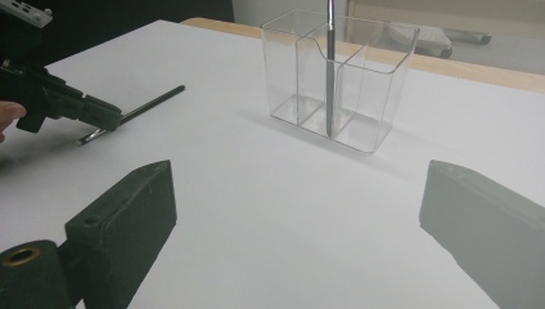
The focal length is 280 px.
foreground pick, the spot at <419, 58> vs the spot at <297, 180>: the spot at <297, 180>
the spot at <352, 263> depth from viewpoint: 8 inches
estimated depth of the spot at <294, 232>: 8 inches
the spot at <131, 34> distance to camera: 23 inches
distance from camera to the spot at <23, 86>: 10 inches
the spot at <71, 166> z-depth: 11 inches
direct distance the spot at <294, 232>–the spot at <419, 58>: 15 inches
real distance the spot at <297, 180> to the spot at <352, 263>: 3 inches
